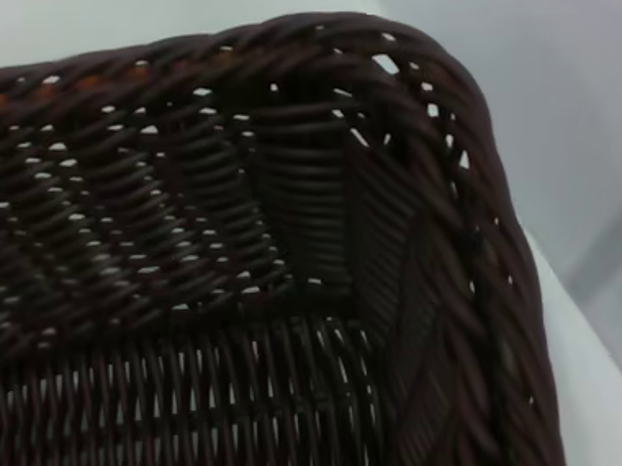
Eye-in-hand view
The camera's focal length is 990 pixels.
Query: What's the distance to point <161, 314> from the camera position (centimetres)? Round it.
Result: Roughly 36 centimetres.
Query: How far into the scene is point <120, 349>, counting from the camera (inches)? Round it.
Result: Roughly 14 inches.
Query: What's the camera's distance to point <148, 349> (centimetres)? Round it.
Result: Roughly 36 centimetres.
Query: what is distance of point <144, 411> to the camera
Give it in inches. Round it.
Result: Roughly 14 inches.
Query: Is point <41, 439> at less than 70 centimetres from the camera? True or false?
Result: True.
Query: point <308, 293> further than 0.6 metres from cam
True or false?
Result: False.
